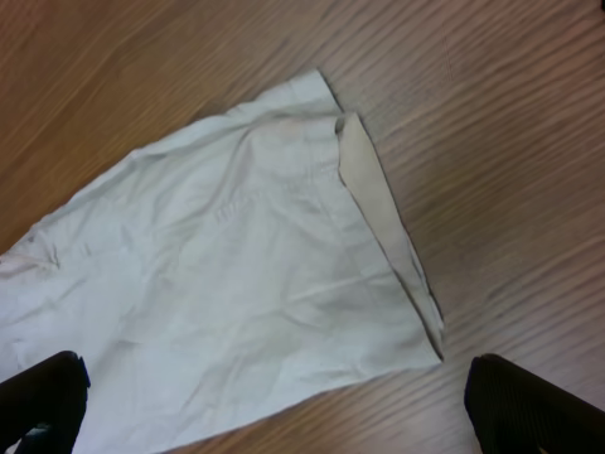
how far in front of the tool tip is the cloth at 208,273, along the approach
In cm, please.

27.1cm

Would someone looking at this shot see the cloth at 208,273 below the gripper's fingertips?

No

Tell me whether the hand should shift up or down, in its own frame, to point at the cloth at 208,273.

Down

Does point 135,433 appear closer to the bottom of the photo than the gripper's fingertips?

Yes

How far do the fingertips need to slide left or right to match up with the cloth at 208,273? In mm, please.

Left by 68mm

